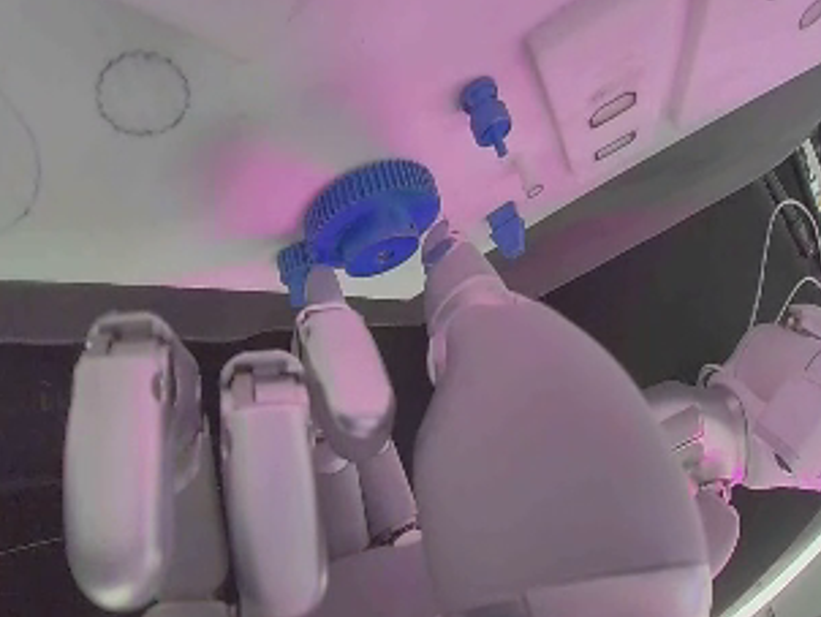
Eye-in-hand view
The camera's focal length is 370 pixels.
Looking through the camera, the large blue gear at (373, 218) is about 0.14 m away.
Width-wise, the large blue gear at (373, 218) comes in at 0.06 m.
